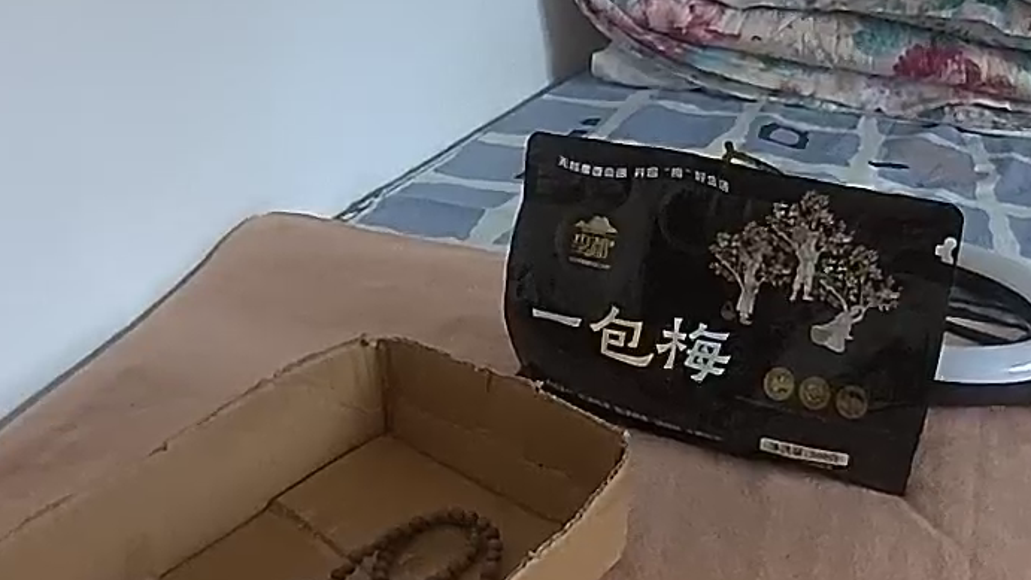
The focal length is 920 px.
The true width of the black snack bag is 145 millimetres.
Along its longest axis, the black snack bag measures 233 millimetres.
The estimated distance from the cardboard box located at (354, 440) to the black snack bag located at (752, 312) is 218 millimetres.
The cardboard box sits 476 millimetres from the camera.
